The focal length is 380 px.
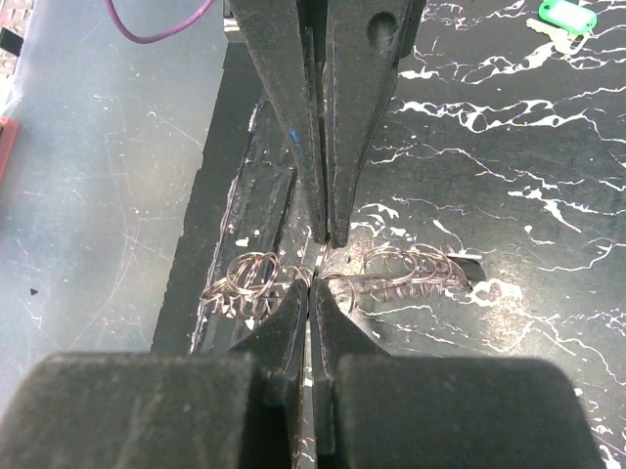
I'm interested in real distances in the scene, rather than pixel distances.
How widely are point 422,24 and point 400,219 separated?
0.654 feet

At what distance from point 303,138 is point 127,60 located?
50.6cm

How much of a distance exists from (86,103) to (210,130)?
217 millimetres

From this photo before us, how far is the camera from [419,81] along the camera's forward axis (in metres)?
0.377

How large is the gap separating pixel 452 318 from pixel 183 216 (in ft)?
1.023

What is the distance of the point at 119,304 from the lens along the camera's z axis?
464 millimetres

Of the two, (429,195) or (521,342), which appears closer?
(521,342)

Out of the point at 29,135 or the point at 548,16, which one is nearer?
the point at 548,16

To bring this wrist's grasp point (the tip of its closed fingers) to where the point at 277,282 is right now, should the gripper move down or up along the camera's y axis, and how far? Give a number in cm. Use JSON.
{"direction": "down", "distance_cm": 2.7}

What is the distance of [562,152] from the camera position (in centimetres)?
32.8

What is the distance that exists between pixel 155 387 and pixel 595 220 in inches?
14.83

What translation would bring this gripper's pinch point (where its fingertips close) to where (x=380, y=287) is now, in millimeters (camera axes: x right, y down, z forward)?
(65, 27, 215)

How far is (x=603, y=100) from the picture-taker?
32.3cm

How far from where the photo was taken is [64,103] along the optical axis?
1.778ft

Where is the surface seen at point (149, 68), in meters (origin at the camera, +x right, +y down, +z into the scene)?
(-0.214, -0.221, 0.496)

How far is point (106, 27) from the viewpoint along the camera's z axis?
53.3cm

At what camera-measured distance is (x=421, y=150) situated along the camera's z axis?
14.48 inches

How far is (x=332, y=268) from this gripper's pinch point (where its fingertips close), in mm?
236

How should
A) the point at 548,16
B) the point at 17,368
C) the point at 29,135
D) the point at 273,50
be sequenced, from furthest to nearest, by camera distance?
the point at 29,135, the point at 17,368, the point at 548,16, the point at 273,50

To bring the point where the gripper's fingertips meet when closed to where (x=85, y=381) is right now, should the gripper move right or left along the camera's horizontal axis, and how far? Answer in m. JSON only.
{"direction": "left", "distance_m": 0.017}

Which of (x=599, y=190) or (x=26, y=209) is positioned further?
(x=26, y=209)

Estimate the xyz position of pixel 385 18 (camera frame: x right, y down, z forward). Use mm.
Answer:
(19, -58, 100)

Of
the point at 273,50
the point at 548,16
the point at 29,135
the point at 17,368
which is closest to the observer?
the point at 273,50

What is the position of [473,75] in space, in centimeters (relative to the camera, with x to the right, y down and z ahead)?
(15.2, -15.4, 36.0)

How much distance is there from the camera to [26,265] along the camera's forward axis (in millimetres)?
526

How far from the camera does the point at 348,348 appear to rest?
8.2 centimetres

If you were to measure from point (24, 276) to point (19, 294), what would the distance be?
0.027 metres
